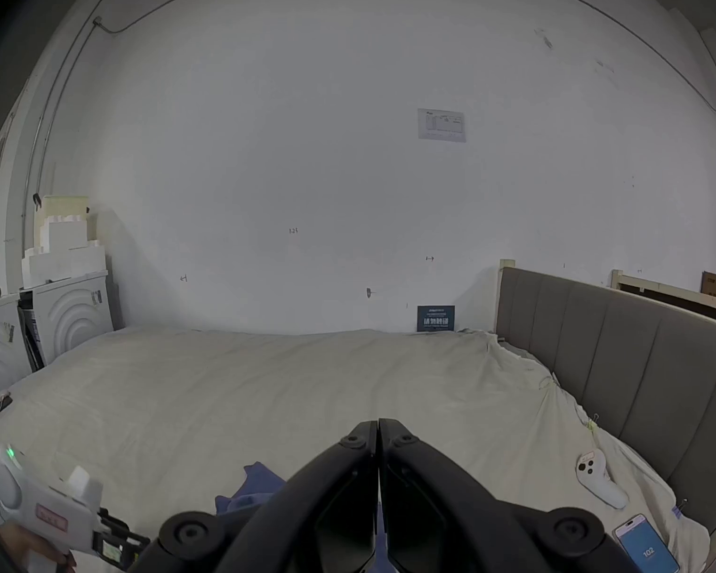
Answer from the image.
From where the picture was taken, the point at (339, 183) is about 1.142 meters away.
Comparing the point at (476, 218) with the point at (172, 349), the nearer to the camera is the point at (172, 349).
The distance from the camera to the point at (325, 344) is 1.023 meters.
